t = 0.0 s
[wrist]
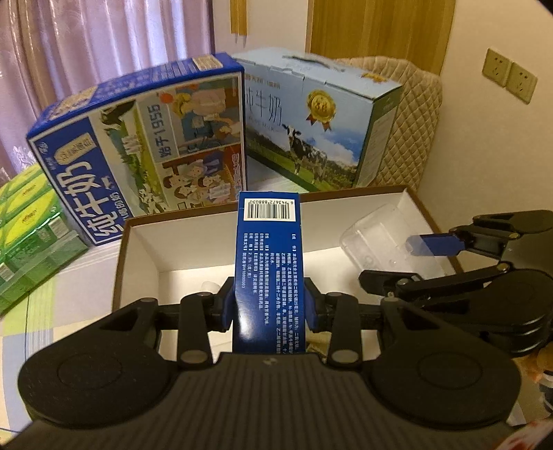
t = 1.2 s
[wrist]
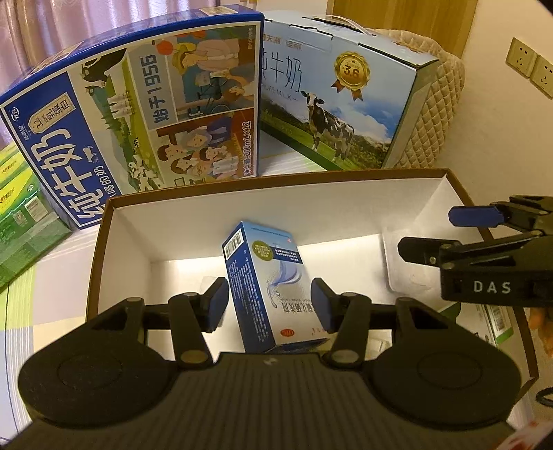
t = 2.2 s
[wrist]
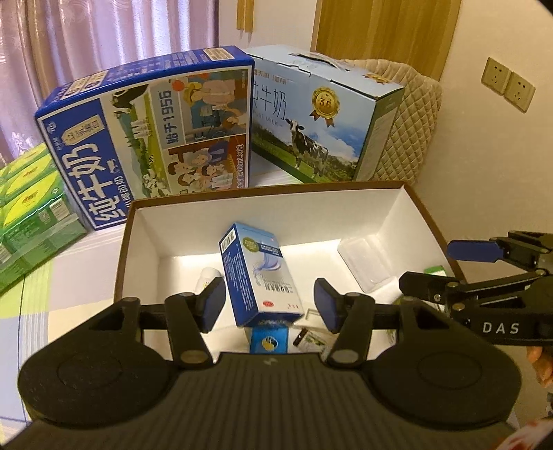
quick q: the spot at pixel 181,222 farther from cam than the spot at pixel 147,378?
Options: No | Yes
Yes
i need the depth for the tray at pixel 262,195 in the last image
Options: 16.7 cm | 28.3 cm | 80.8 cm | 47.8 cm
28.3 cm
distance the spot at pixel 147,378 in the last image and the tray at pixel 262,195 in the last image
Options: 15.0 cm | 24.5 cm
24.5 cm
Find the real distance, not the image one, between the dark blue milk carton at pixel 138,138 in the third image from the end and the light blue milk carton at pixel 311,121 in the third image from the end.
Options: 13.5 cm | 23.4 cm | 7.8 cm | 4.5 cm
23.4 cm
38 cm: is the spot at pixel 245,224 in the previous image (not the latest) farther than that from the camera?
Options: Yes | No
No
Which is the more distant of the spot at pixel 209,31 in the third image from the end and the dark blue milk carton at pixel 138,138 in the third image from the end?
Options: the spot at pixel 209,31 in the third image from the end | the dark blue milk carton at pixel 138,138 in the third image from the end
the spot at pixel 209,31 in the third image from the end
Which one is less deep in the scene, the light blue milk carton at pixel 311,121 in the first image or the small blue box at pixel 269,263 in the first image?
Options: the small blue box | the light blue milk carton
the small blue box
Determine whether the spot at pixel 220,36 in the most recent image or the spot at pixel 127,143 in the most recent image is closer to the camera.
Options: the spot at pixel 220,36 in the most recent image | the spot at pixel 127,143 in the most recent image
the spot at pixel 127,143 in the most recent image
